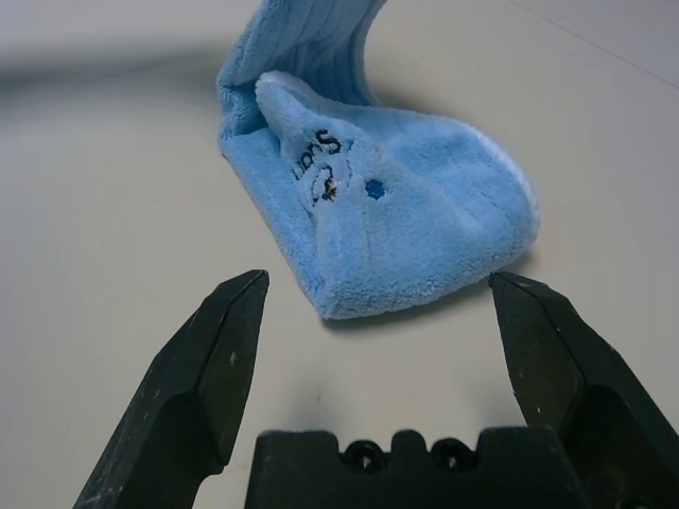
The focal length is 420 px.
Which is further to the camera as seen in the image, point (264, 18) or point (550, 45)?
point (550, 45)

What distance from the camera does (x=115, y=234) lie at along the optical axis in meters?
0.204

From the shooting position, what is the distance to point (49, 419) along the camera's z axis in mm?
147

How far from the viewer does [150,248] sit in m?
0.201

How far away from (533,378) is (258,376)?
0.104m

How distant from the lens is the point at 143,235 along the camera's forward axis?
0.674 feet

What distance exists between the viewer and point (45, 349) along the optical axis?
16.3 centimetres

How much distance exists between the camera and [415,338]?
0.184 meters

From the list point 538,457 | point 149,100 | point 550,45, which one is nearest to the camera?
point 538,457

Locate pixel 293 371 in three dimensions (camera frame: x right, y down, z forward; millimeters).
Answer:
(-16, 48, 168)

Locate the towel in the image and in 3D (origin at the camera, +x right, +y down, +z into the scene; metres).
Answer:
(382, 212), at (0.023, -0.019, 0.198)

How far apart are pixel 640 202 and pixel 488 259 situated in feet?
0.456

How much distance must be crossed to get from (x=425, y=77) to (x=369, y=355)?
10.07 inches

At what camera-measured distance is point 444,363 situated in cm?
17.7

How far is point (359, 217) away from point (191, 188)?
10.0 centimetres

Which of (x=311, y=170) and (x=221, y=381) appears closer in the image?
(x=221, y=381)

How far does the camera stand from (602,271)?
0.719 ft

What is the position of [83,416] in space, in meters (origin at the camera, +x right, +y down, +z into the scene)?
(-0.089, 0.059, 0.149)
